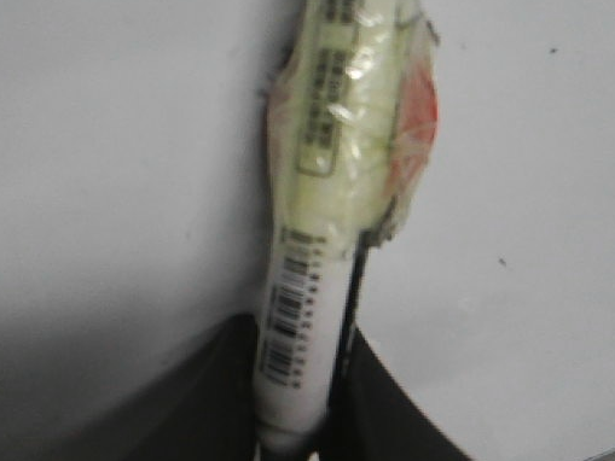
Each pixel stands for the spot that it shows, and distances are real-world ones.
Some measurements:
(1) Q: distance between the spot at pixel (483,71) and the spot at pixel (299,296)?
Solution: Around 5.6 cm
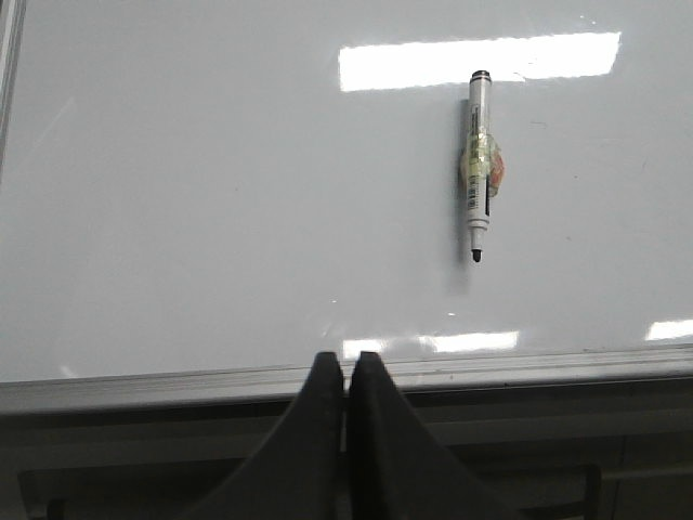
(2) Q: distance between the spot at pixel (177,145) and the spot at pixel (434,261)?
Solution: Around 19.2 cm
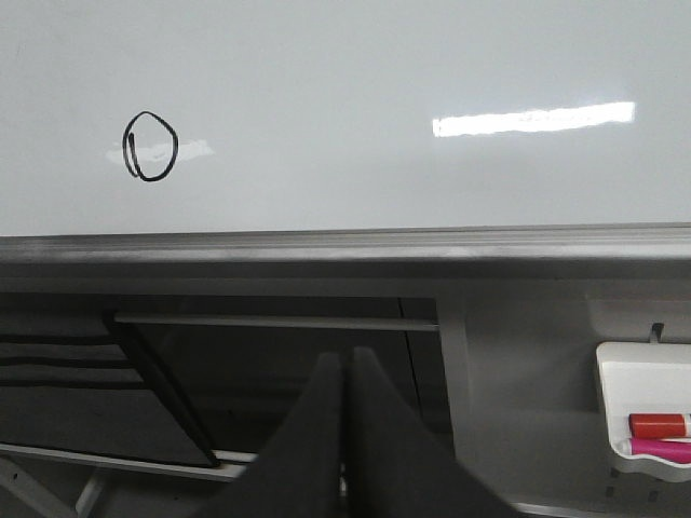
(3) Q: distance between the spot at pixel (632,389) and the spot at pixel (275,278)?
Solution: Around 25.8 cm
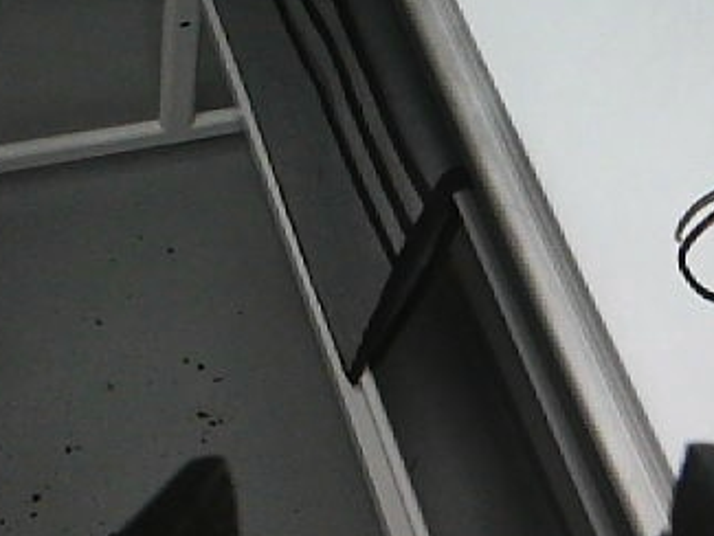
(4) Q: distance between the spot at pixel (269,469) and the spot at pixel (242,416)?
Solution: Around 6.5 cm
